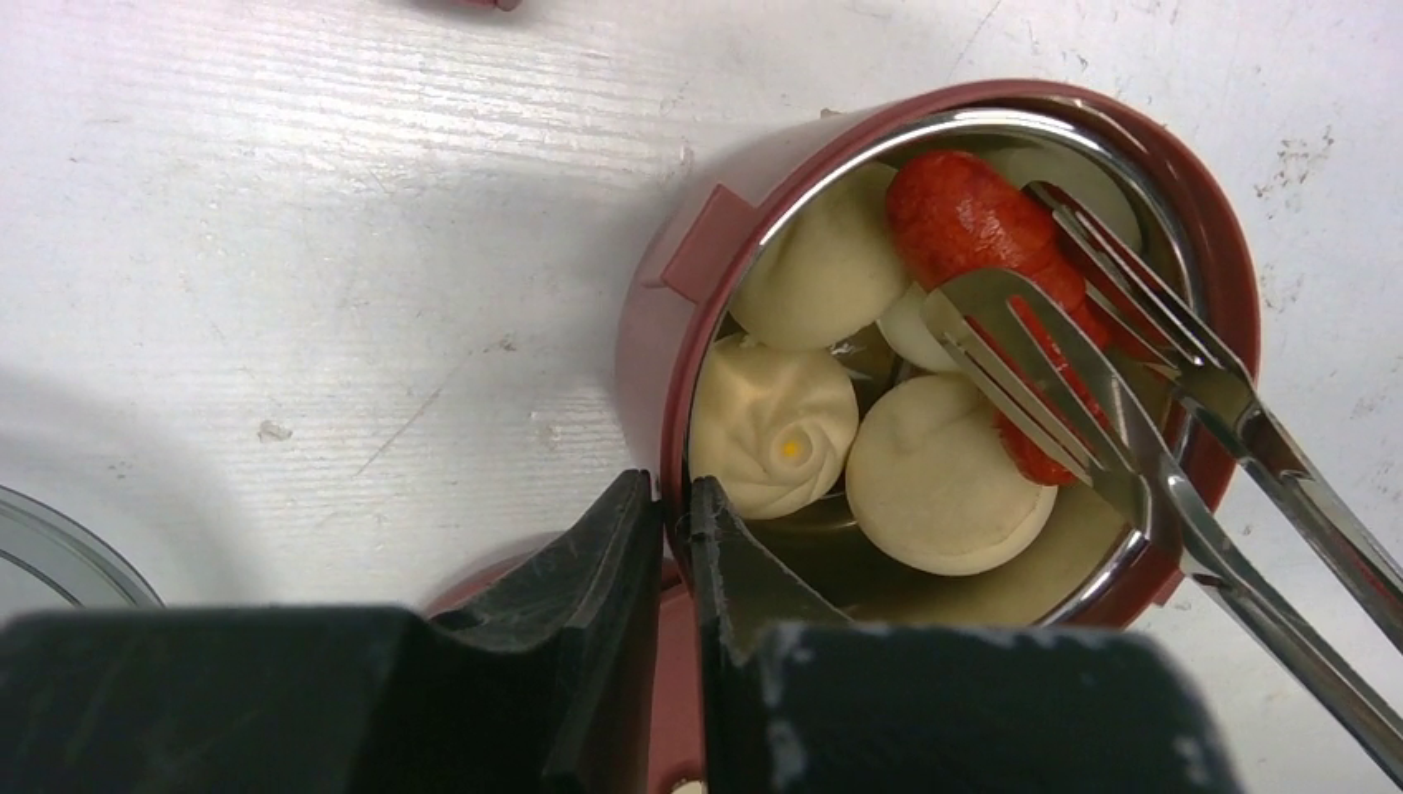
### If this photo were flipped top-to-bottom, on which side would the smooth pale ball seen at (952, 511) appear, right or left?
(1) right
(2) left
1

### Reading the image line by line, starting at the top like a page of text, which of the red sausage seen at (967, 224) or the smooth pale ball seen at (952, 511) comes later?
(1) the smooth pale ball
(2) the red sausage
1

